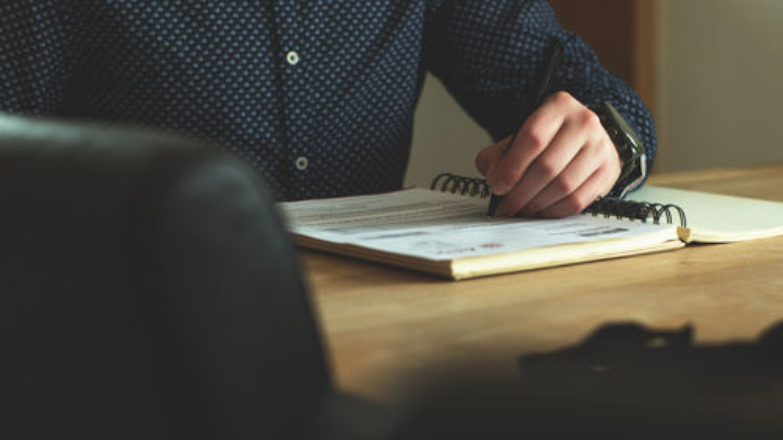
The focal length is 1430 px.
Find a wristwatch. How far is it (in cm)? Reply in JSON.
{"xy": [624, 147], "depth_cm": 105.3}
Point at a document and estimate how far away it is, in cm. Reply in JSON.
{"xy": [464, 232], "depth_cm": 87.8}
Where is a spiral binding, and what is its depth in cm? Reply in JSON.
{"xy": [595, 207], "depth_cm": 96.5}
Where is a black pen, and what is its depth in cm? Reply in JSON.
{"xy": [534, 97], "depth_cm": 101.0}
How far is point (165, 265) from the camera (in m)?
0.516
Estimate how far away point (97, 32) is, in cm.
116.8
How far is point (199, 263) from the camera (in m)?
0.523
